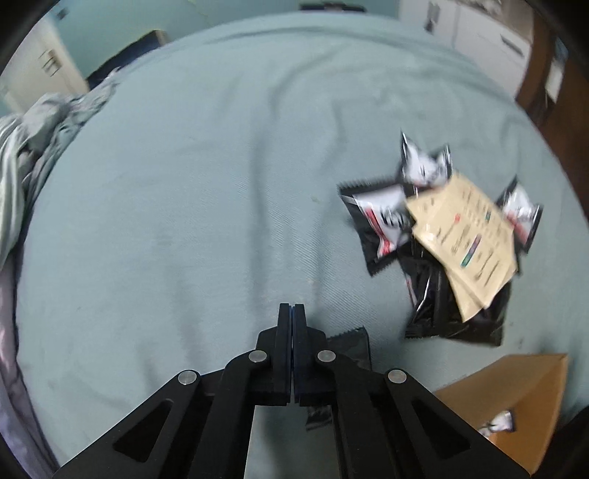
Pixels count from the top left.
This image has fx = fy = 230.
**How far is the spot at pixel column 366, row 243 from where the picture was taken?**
Roughly 6.2 inches.

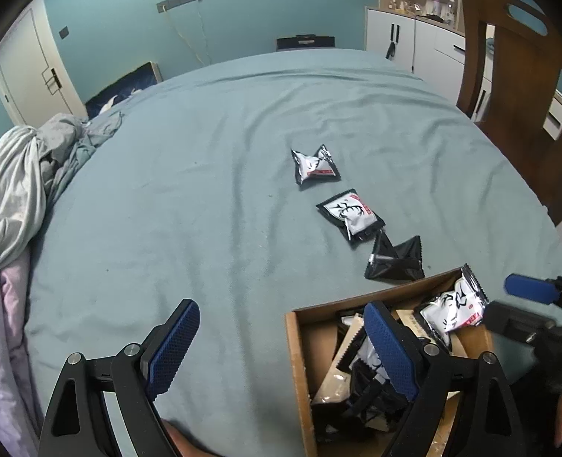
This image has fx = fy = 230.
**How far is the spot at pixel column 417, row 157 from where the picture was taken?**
Roughly 12.9 inches.

